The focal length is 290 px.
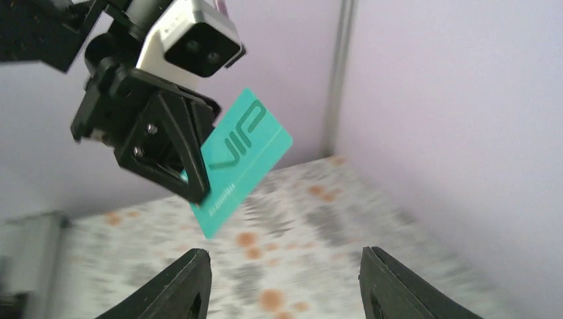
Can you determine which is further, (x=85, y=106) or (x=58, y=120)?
(x=58, y=120)

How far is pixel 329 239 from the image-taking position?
61.3 centimetres

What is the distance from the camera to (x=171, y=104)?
0.187m

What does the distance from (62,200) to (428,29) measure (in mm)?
855

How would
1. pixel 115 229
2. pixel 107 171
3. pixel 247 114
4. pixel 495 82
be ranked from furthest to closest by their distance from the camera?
pixel 107 171 → pixel 115 229 → pixel 495 82 → pixel 247 114

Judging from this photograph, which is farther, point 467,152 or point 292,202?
point 292,202

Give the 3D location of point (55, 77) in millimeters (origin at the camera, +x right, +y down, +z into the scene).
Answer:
(-417, -155, 517)

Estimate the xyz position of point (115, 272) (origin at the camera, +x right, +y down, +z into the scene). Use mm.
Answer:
(-307, 202, 520)

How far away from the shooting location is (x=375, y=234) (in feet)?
2.075

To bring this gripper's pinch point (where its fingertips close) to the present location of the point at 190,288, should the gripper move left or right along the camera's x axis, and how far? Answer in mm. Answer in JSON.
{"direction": "left", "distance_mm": 27}

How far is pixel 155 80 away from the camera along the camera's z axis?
189 mm

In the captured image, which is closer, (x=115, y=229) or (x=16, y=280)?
(x=16, y=280)

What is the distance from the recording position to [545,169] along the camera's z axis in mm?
419

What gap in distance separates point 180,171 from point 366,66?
2.016 ft

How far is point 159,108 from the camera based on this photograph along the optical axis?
0.186m

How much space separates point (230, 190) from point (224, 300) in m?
0.397

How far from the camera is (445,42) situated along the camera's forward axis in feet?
1.680

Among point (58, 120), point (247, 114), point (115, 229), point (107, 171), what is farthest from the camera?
point (107, 171)

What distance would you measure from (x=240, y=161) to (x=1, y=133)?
24.38 inches

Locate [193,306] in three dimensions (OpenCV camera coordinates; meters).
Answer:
(-0.026, 0.042, 0.082)

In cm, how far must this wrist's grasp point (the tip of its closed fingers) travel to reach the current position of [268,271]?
48.0

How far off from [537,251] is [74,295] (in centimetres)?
76.7

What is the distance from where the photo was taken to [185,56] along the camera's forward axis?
19.0cm

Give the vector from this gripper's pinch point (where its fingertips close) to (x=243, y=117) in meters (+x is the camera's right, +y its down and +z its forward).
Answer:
(-0.025, -0.061, 0.075)

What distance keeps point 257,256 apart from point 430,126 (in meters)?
0.438

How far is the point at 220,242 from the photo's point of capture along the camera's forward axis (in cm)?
59.3

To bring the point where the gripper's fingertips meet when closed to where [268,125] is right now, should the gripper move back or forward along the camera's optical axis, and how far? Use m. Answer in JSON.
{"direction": "forward", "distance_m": 0.063}
